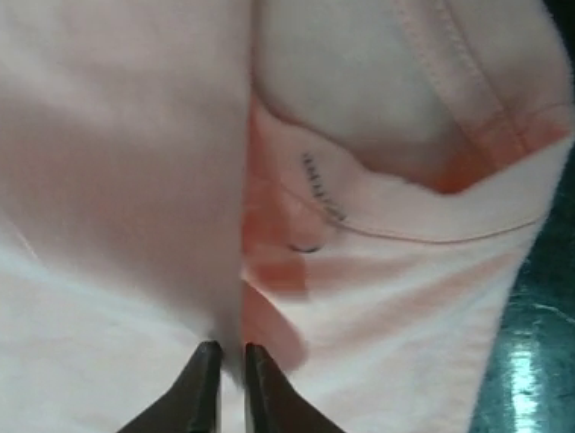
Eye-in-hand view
- more distant of the surface at (346,290) / the surface at (377,125): surface at (346,290)
- lens-to-surface at (417,227) distance (millimeters): 174
- the surface at (270,269) depth value (millimeters): 199
- farther one between the surface at (480,260) and the surface at (346,368): surface at (346,368)
- the surface at (149,189) z-depth (millimeters): 190
- distance from the surface at (417,227) to the surface at (149,189) (millimeters): 84
